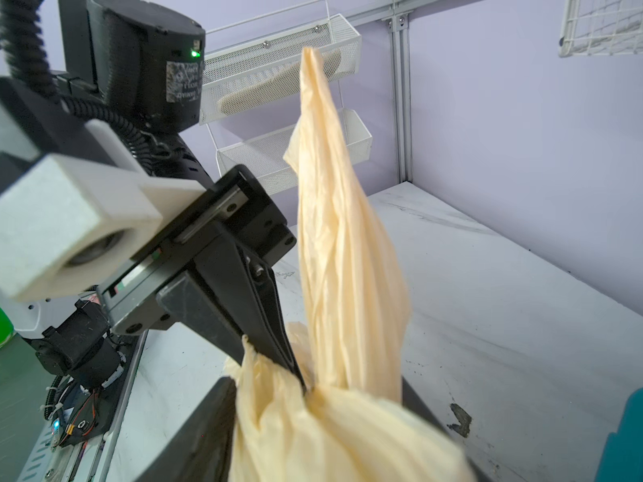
d_depth(point (485,103), point (19,184)) (cm): 44.0
point (123,299) range from camera (cm): 12.9
real distance point (485,103) to point (123,299) (cm): 59.6
range to point (50,378) (cm): 48.7
